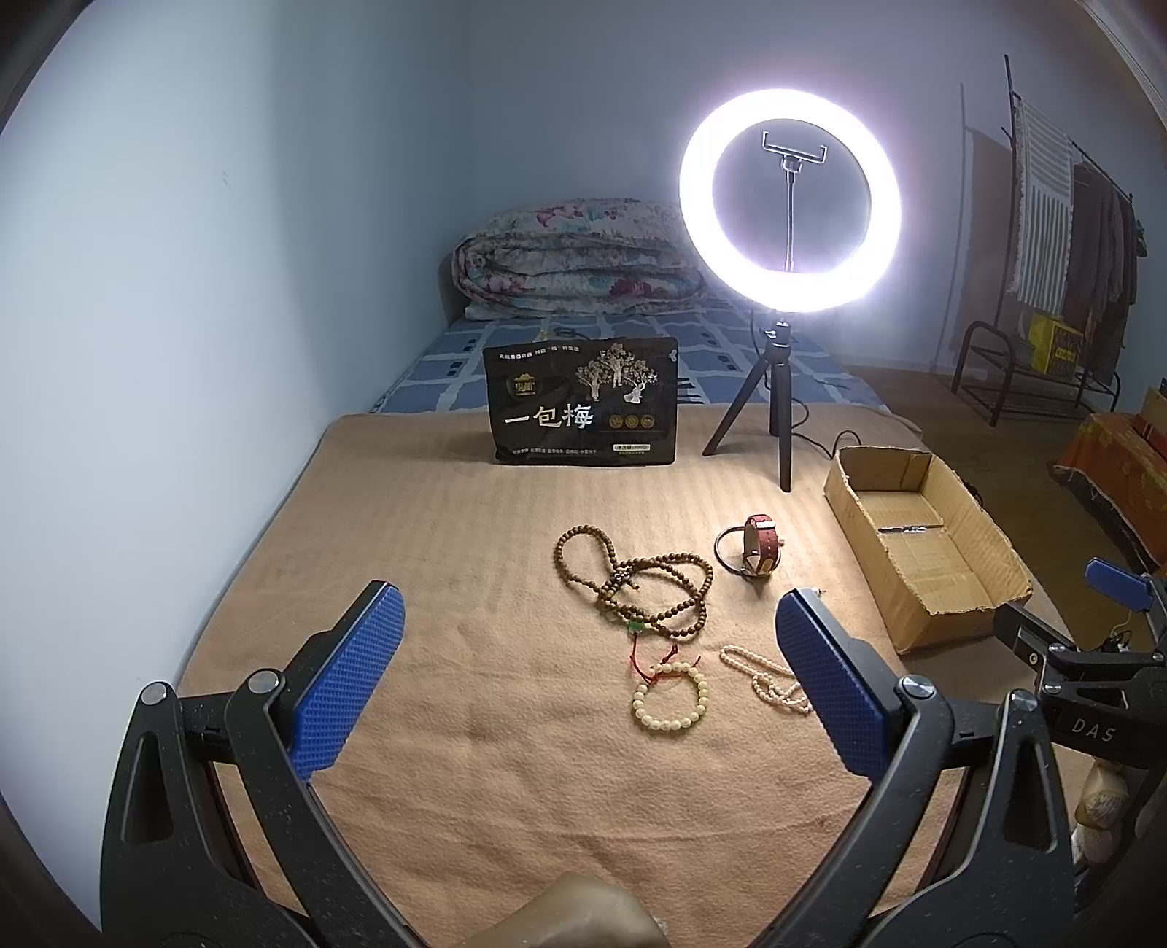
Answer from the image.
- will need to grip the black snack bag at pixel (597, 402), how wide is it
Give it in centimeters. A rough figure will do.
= 16
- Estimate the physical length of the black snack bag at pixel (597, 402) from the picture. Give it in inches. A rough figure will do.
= 9
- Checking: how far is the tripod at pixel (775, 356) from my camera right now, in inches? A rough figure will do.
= 20
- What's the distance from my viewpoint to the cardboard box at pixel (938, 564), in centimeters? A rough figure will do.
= 38
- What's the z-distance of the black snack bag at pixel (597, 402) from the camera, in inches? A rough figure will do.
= 22
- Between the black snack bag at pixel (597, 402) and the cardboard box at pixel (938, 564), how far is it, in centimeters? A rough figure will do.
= 46
